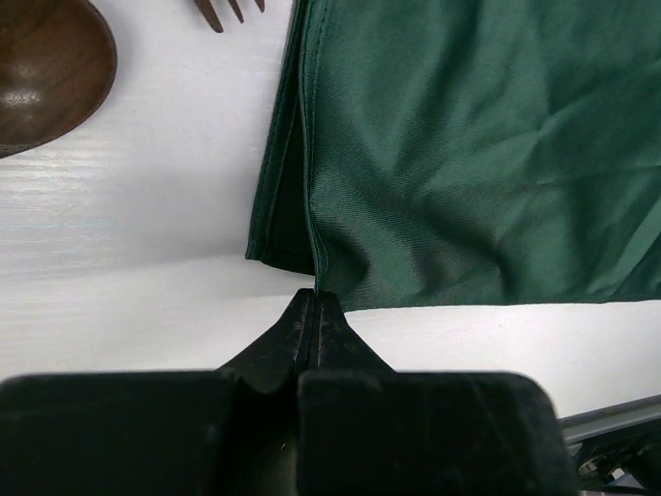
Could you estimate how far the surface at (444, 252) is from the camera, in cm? Close to 19.3 centimeters.
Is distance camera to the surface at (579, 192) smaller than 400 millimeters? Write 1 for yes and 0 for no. 1
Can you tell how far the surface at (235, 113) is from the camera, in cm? It's about 13.2 centimeters away.
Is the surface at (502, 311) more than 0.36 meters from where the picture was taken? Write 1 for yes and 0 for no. 0
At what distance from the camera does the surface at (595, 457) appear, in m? The surface at (595, 457) sits about 0.427 meters away.
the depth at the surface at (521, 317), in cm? It's 24.8 centimeters away.
